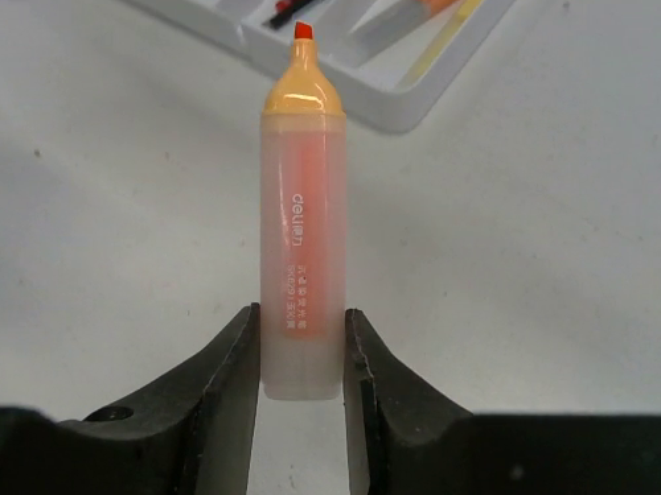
Between pixel [339, 172] and pixel [561, 222], the more distant from the lens is pixel [561, 222].
Pixel [66, 243] and pixel [603, 386] are 346 mm apart.
The camera sees pixel [603, 386] at a depth of 274 mm.
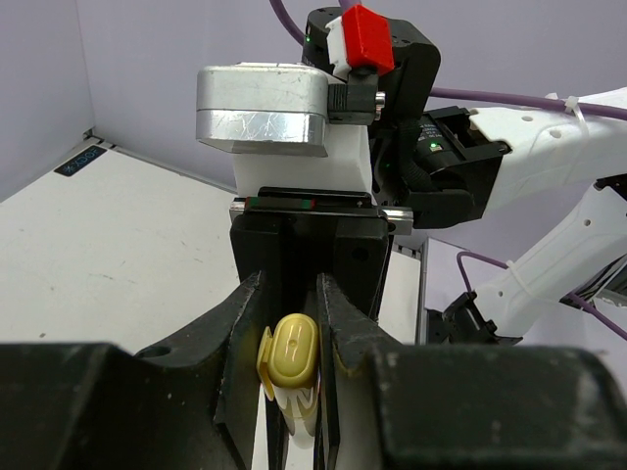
Between pixel [223, 142] and pixel [519, 139], the more distant from the lens is pixel [519, 139].
Pixel [322, 294] and pixel [519, 139] are 208 mm apart.
The camera sees pixel [280, 338] at a depth of 115 mm.
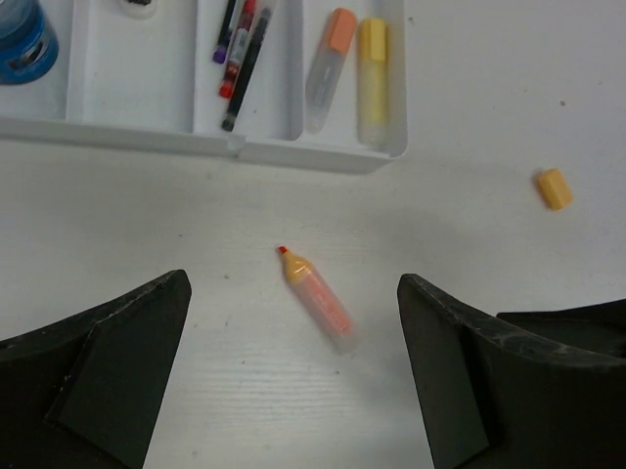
Between pixel [166, 426] and pixel [432, 101], the more distant from the lens is pixel [432, 101].
Pixel [75, 165] and pixel [529, 429] are 306 mm apart.
The camera sees pixel [361, 98] at a depth of 350 mm.
